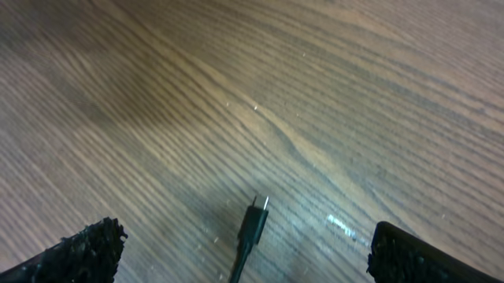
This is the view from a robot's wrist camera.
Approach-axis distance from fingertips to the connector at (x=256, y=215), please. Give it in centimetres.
roughly 4.6 centimeters
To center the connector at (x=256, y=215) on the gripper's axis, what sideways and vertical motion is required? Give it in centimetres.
0.4 centimeters right and 3.0 centimeters down
